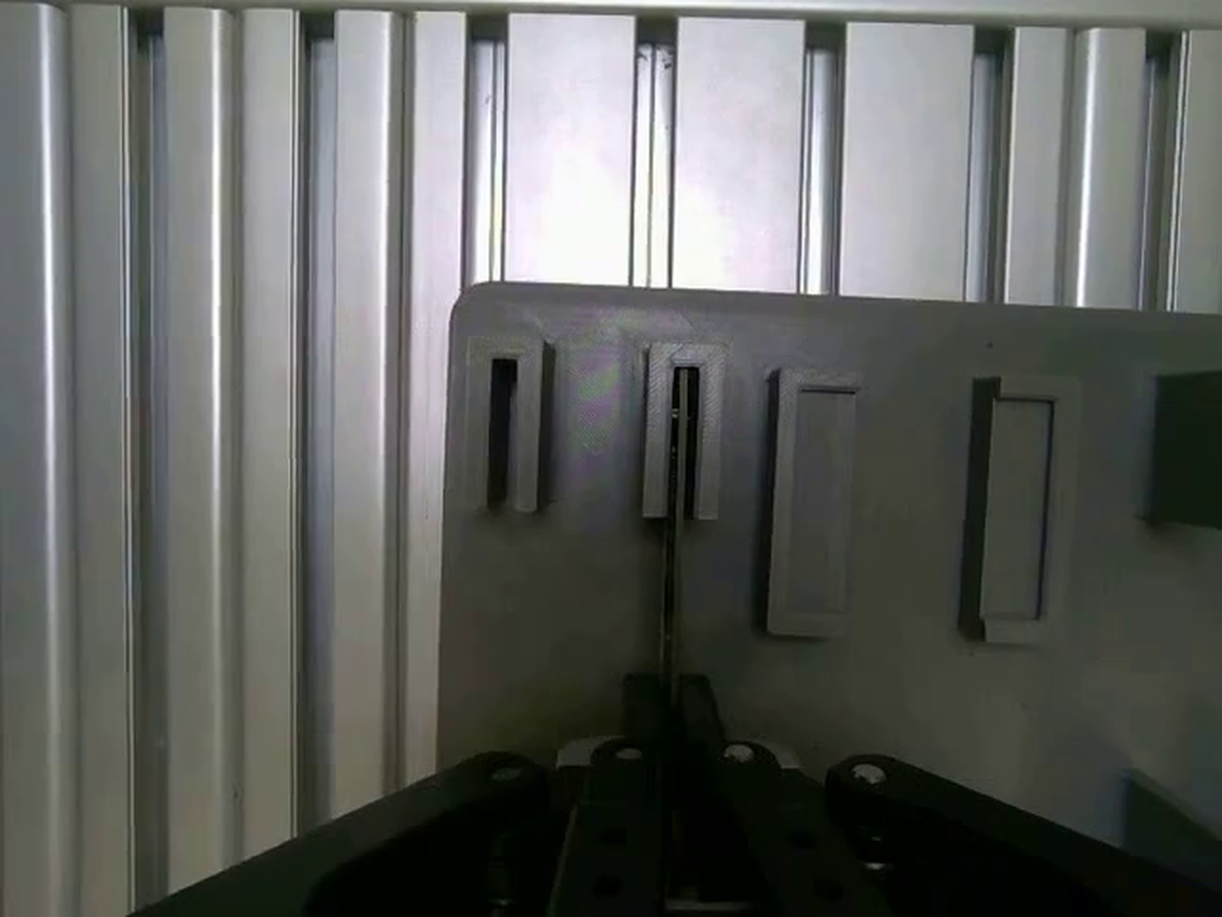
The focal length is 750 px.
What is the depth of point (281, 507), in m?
0.177
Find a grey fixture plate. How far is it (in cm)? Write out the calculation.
Pixel: (867, 650)
Opposite edges: (827, 763), (849, 299)
Apparent size = sqrt((849 - 827)^2 + (763 - 299)^2) = 465 px
Physical size: about 10.6 cm
Depth = focal length * physical size / apparent size = 750 * 10.6 / 465 = 17.1 cm
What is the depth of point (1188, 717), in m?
0.171
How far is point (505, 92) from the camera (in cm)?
17.5
